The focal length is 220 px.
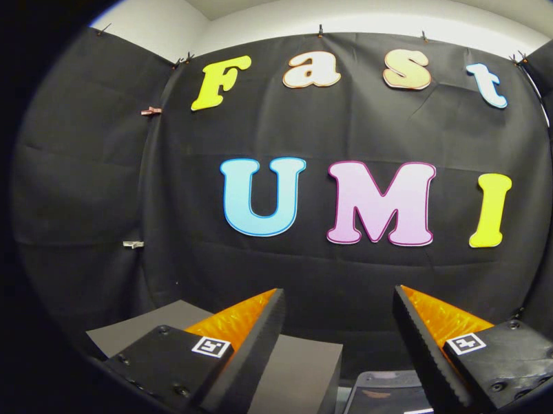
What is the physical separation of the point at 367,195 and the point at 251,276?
22.57 inches

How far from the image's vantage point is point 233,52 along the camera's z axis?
0.894m

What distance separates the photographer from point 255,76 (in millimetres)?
835

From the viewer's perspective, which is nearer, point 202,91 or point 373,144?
point 373,144

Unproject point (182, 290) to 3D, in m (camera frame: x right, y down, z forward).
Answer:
(-0.541, 0.500, 1.027)

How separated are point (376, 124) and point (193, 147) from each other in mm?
786

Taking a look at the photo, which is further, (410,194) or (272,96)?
(272,96)

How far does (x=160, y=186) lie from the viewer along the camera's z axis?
102.0cm

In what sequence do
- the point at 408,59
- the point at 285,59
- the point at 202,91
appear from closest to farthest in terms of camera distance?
the point at 408,59 → the point at 285,59 → the point at 202,91

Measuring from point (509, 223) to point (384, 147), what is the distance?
63.0cm

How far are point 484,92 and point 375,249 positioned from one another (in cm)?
90.6

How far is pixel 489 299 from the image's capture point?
509mm

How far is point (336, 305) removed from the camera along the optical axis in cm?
74.4

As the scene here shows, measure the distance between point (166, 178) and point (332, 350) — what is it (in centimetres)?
106.5

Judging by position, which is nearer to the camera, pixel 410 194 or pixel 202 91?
pixel 410 194

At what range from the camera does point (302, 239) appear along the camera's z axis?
2.546 ft

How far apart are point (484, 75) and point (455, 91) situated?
25.7cm

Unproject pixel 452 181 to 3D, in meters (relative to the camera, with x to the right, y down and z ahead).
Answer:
(0.593, -0.098, 0.577)

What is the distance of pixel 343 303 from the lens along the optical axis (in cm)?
73.4

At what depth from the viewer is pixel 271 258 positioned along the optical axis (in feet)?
2.700

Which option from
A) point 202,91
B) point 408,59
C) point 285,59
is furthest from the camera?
point 202,91

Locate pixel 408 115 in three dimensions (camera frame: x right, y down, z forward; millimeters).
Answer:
(447, -379, 623)

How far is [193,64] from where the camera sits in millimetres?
994
